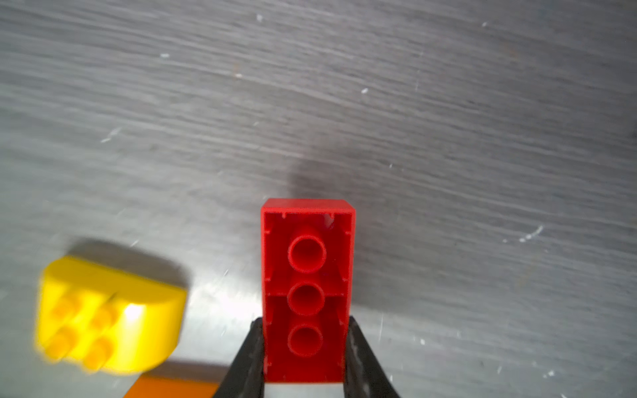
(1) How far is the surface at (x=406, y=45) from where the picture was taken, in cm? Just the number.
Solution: 9.4
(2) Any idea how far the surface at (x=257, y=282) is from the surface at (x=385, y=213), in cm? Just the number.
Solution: 6.8
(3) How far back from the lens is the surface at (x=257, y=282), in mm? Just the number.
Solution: 108
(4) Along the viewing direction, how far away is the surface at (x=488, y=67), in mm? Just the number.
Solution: 94
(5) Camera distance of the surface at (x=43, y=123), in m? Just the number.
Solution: 0.103
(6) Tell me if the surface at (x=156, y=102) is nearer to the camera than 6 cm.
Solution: no
